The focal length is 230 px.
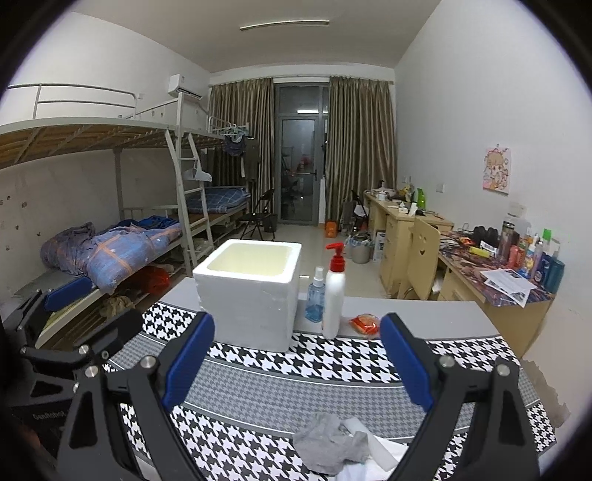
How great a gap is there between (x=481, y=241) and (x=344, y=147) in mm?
2969

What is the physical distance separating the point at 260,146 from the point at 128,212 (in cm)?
237.8

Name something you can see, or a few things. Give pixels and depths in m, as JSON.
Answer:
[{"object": "counter", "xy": [426, 315], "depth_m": 0.498}, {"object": "houndstooth mat", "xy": [333, 374], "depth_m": 0.352}, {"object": "pump bottle", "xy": [334, 292], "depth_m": 0.400}, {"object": "crumpled grey cloth", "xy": [328, 442], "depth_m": 0.220}, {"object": "blue spray bottle", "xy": [315, 296], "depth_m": 0.477}, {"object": "orange packet", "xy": [365, 321], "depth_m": 0.459}]

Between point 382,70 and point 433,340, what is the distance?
429.1cm

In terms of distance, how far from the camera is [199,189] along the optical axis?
6.470ft

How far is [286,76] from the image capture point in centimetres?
308.8

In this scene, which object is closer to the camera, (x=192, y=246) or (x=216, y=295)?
(x=216, y=295)

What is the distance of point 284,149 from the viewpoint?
12.197ft

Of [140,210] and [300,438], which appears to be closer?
[300,438]

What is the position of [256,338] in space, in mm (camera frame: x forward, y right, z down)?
(392, -72, 158)

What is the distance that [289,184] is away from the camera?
3.926 m

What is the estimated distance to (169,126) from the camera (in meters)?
1.482

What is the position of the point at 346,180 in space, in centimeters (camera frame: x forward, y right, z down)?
(355.7, 82.7, -117.6)

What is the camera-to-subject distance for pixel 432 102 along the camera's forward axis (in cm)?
175.5

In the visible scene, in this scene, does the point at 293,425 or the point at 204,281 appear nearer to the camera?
the point at 293,425

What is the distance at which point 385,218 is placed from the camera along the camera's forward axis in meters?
2.506

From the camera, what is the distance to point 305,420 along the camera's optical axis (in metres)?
0.265

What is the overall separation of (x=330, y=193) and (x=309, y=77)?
2154mm
